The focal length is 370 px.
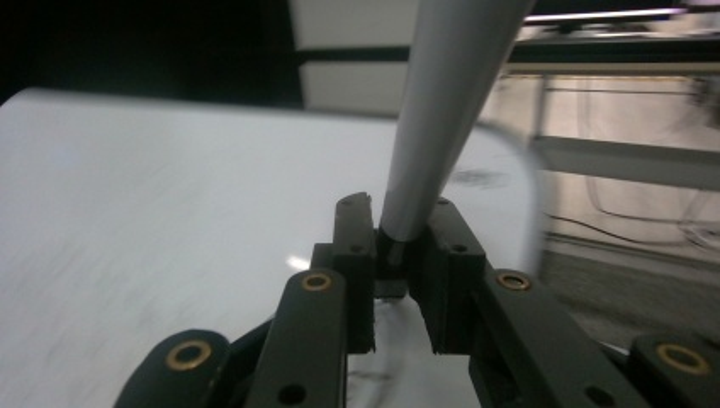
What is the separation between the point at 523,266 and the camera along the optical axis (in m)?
0.108

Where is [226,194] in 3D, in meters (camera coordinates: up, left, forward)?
(0.005, 0.058, 0.163)

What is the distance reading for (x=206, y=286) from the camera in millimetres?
149

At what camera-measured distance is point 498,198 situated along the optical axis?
0.119 metres

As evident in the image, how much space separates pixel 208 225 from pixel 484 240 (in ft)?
0.377

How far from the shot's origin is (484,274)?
2.91 inches

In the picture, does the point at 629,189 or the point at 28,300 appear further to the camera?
the point at 629,189

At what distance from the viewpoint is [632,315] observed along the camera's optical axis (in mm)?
1217

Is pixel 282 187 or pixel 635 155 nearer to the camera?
pixel 282 187

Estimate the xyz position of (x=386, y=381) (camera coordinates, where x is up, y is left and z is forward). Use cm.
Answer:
(-5.3, -0.8, 11.1)

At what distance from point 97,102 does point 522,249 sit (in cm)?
26.4

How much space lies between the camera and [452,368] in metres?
0.103

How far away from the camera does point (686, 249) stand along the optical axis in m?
1.403

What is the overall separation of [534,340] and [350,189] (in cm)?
9.4

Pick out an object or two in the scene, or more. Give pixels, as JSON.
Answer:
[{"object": "grey marker", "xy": [442, 111]}]

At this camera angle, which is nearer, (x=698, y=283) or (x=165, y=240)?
(x=165, y=240)

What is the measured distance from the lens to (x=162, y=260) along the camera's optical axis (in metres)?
0.163

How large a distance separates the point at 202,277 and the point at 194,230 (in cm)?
2.4
